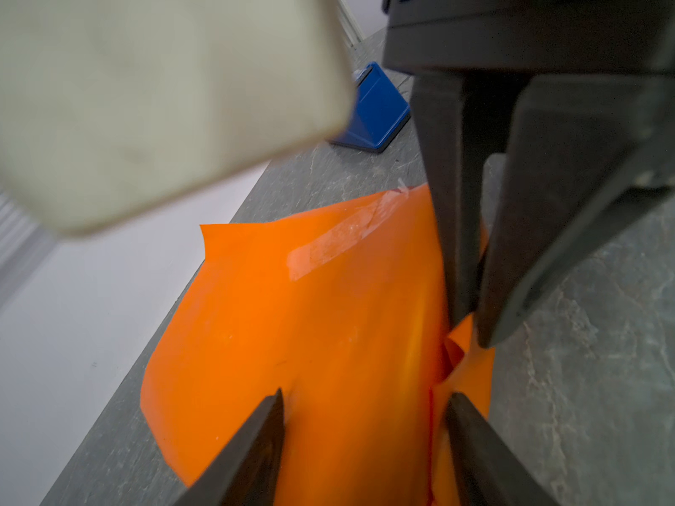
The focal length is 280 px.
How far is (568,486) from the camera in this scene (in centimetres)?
10.1

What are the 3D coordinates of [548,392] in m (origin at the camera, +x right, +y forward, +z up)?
(0.093, 0.119, -0.057)

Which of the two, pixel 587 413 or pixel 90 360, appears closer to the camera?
pixel 587 413

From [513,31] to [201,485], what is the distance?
107 mm

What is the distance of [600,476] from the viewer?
0.098 metres

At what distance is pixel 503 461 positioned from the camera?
0.058 metres

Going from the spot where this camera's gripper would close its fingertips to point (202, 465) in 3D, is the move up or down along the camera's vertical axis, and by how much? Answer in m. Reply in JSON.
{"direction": "down", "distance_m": 0.039}

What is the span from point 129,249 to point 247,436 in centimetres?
50.3

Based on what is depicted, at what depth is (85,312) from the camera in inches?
17.89

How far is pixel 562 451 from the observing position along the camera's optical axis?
0.107m

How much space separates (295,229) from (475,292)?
108 millimetres

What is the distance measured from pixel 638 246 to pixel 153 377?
0.936 feet

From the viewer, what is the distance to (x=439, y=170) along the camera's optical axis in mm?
78

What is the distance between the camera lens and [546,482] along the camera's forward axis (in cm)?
10.6

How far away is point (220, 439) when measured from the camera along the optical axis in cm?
13.1

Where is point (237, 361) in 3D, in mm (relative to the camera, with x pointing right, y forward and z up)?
(-48, 146, -50)

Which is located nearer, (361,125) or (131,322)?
(361,125)

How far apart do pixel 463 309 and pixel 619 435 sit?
0.077 m

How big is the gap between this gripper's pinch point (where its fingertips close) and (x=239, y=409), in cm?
6.1

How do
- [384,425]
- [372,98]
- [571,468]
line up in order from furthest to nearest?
[372,98] > [571,468] > [384,425]

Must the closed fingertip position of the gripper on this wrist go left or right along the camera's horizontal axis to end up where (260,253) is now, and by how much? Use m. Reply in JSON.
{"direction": "left", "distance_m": 0.054}

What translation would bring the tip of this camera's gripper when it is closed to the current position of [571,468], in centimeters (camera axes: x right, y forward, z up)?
(8.3, 0.9, -2.8)

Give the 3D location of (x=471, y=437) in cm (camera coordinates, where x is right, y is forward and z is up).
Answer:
(3.2, 6.6, -4.1)

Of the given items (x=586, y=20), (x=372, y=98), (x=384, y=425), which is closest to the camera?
(x=586, y=20)

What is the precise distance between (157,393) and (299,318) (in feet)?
0.407

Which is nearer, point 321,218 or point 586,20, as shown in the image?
point 586,20

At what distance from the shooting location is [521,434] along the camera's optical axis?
0.386ft
